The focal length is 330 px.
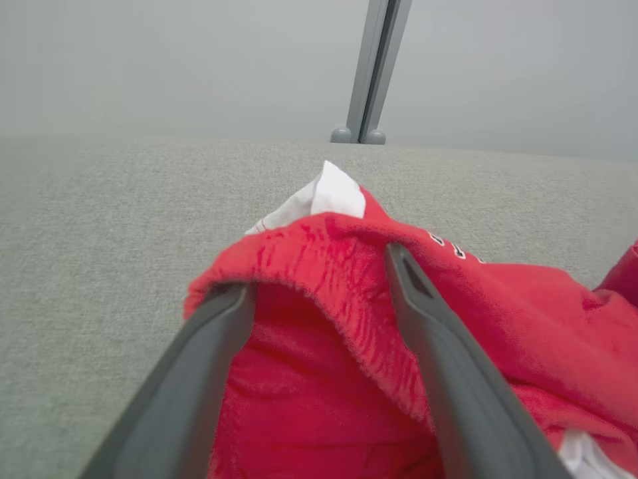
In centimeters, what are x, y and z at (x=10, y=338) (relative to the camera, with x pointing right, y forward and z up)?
(-14.6, 15.6, -4.7)

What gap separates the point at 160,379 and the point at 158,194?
0.207m

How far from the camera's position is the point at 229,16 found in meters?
0.480

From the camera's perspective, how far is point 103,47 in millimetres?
497

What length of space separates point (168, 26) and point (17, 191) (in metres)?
0.379

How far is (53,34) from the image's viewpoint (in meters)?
0.478

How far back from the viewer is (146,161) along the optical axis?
0.910 feet

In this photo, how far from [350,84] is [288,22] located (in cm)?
13.9

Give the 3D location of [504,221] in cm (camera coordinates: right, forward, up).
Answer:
(14.6, 24.9, 1.4)

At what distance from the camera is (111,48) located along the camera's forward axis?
19.66 inches

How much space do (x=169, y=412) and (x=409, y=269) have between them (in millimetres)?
65

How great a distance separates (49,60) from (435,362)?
699 mm

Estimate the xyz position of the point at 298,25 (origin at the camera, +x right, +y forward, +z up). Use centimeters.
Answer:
(-3.3, 49.4, 33.3)

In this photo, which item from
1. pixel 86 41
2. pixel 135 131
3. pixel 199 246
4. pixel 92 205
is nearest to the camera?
pixel 199 246

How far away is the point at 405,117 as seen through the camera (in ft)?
2.016

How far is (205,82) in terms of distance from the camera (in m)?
0.545

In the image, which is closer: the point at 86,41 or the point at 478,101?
the point at 86,41

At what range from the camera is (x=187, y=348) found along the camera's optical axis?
69 millimetres

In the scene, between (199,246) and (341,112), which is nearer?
(199,246)

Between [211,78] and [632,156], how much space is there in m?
0.931

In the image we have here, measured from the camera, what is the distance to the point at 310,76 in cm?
55.1

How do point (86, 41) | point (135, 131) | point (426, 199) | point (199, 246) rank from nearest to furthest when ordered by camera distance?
point (199, 246)
point (426, 199)
point (86, 41)
point (135, 131)
